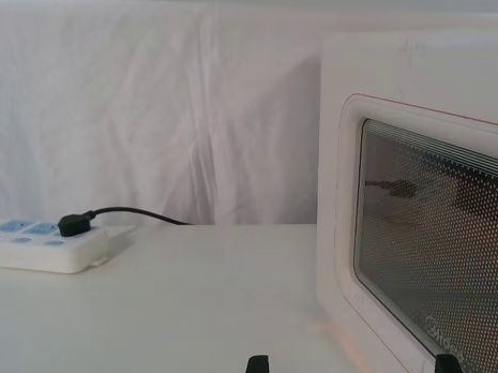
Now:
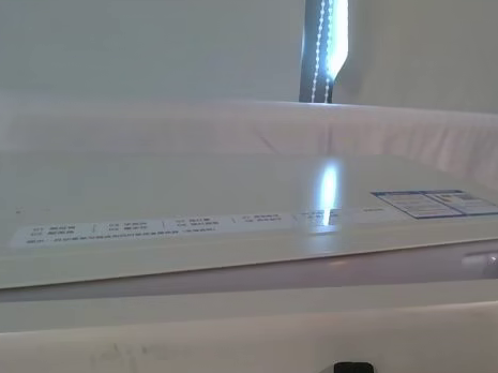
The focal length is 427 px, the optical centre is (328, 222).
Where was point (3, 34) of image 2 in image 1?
out of view
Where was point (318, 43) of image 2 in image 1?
out of view
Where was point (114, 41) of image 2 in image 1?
out of view
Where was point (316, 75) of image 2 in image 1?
out of view
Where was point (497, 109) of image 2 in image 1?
out of view
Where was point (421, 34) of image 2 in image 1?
out of view
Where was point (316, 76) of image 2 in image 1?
out of view
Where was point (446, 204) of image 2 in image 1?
out of view
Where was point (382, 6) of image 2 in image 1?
out of view
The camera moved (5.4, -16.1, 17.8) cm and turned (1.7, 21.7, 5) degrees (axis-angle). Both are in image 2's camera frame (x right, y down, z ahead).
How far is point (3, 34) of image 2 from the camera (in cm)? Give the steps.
Match in image 1: out of view, so can't triangulate
Depth ≈ 54.9 cm
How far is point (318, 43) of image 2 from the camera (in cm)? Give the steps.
Match in image 1: out of view, so can't triangulate
Depth ≈ 74.6 cm
